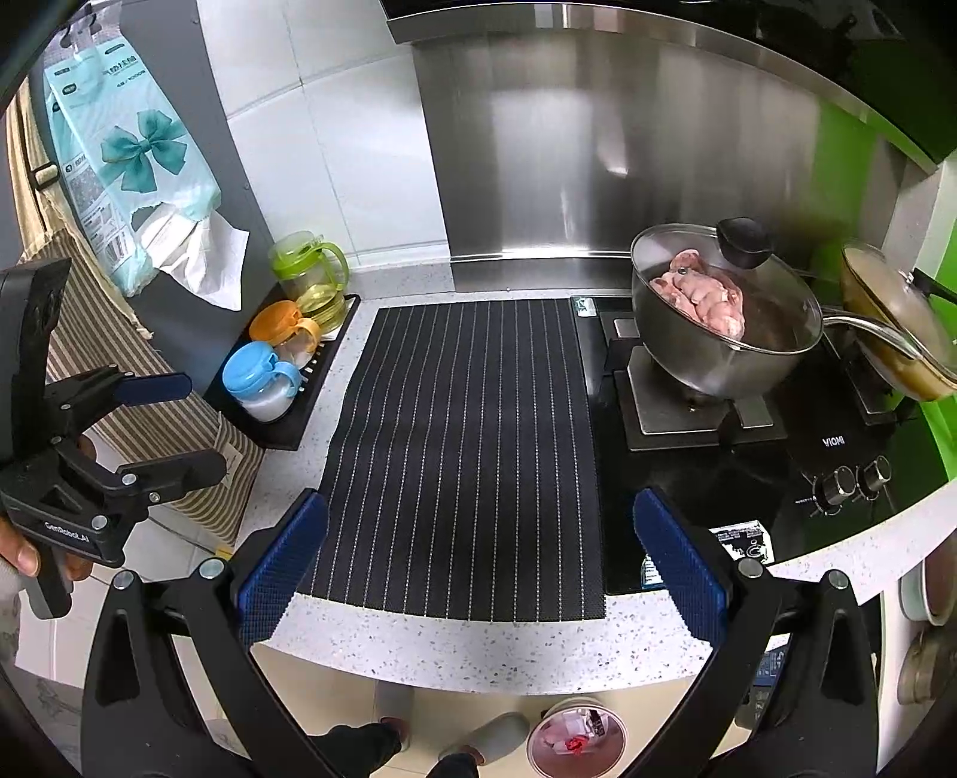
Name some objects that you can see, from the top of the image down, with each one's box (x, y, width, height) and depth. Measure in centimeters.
stainless steel pot: [632, 224, 289, 175], 30.2 cm
raw meat: [651, 249, 94, 91], 30.6 cm
black tray: [203, 285, 158, 166], 44.0 cm
black striped placemat: [299, 299, 306, 322], 37.4 cm
blue lidded jar: [222, 342, 80, 81], 41.4 cm

